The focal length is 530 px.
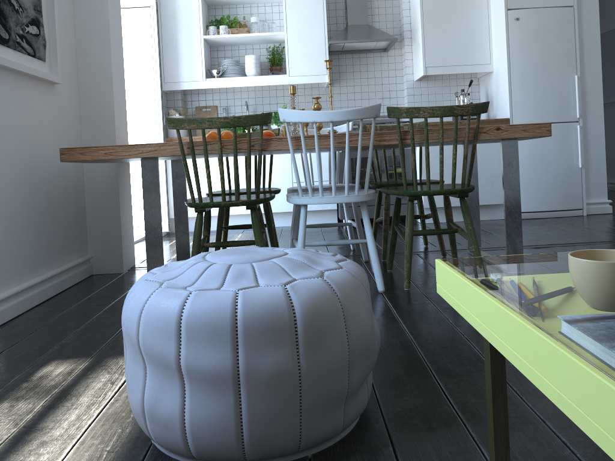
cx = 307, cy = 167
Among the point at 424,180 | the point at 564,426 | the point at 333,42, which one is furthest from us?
the point at 333,42

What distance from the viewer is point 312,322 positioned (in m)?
1.04

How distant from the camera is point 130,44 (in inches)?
557

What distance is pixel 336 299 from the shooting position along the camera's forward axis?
1.09m

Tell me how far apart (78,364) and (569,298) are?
266 inches

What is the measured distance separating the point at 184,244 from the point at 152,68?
36.2ft

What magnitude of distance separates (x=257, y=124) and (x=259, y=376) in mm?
1441

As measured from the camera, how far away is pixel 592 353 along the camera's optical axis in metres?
7.93

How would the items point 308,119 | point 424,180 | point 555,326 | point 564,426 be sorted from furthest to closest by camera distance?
point 555,326, point 424,180, point 308,119, point 564,426

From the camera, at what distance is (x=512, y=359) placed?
656mm

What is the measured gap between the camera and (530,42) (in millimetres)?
4523

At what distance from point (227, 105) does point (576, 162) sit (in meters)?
3.28

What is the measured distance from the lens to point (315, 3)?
16.3 feet

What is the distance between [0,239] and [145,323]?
1.49 m

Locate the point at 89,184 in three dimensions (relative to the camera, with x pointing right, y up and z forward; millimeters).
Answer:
(-1276, -100, 3100)

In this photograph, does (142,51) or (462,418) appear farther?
(142,51)

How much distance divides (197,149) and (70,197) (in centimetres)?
100

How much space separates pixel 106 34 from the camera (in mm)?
3091

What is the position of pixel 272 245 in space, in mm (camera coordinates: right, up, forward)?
(-202, -448, 3047)

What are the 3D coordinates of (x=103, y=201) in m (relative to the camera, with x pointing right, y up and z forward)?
(-1.20, -0.20, 3.10)

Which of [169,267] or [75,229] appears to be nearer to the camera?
[169,267]

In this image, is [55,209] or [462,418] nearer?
[462,418]

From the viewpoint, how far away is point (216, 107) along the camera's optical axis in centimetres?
534
